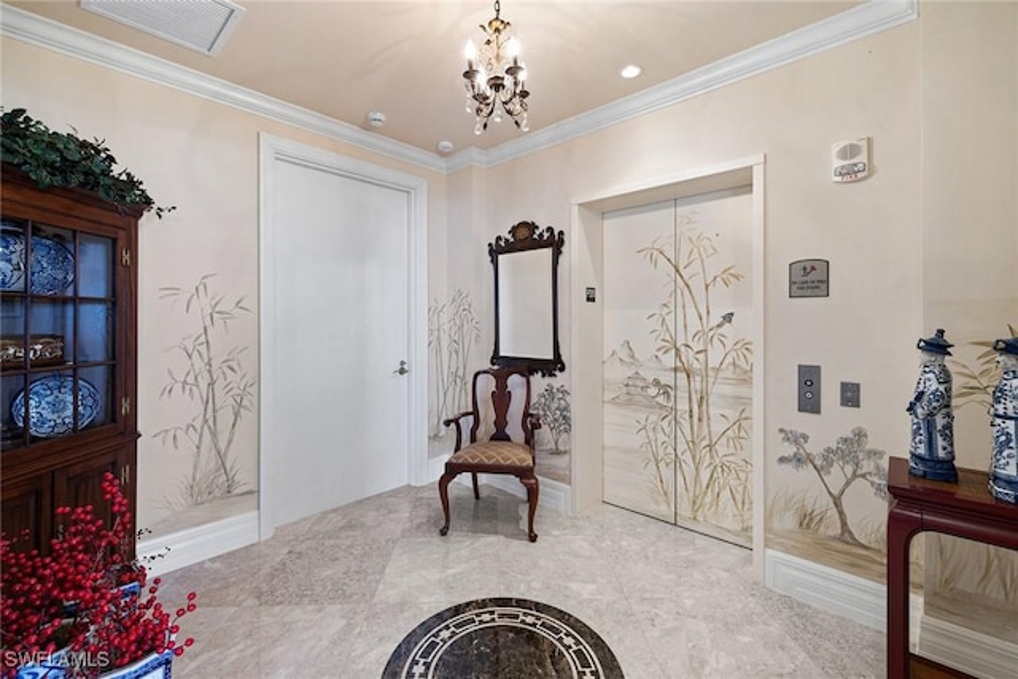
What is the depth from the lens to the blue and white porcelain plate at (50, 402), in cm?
181.3
